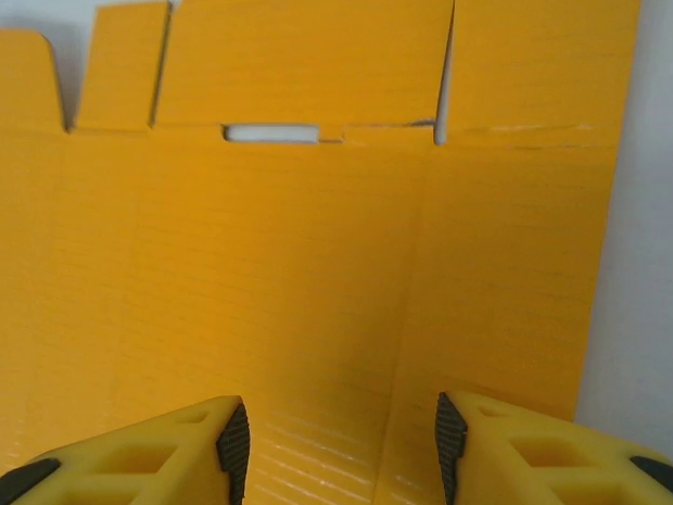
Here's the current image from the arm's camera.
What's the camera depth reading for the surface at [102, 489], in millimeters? 58
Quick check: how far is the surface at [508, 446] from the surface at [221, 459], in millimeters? 50
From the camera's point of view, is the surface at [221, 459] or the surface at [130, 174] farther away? surface at [130, 174]
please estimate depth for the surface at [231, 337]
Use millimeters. 128
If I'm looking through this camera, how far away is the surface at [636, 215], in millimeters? 87
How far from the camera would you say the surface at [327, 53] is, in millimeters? 122
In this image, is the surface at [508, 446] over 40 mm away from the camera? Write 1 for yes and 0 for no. 1
